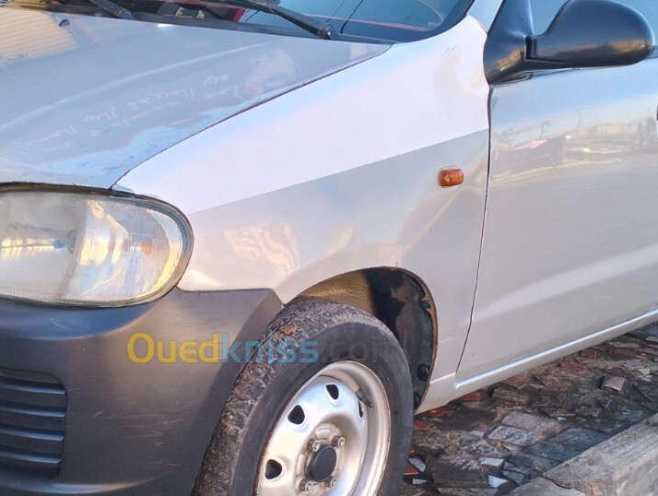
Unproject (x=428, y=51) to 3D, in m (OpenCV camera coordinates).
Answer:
(0.24, -0.48, 2.95)

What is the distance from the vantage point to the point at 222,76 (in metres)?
2.69

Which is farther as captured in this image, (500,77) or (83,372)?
(500,77)

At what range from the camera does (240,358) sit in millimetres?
2442

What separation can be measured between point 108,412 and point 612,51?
1698mm

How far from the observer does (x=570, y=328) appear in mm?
3711

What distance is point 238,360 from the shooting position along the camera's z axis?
7.98 ft

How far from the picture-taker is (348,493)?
115 inches

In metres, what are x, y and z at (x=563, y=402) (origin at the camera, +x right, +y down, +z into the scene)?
(0.94, 0.62, 4.75)

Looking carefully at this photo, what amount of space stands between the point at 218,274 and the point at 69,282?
297 millimetres

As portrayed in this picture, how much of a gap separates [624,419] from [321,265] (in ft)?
7.90

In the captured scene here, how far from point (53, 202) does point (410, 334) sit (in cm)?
112

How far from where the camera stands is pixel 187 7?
3.27 meters

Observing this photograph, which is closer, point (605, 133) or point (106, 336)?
point (106, 336)

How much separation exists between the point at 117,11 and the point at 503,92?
108 centimetres

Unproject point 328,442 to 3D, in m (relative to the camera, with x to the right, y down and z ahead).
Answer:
(0.00, 0.46, 2.80)

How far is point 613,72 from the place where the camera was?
3629mm

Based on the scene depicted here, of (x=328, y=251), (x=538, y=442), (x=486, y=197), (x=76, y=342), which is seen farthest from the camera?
(x=538, y=442)

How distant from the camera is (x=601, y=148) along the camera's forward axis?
3.53 m

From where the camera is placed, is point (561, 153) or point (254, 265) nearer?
point (254, 265)

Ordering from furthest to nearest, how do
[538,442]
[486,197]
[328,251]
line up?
[538,442]
[486,197]
[328,251]

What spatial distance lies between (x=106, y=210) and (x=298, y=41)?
897mm

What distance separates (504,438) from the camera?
4.30m
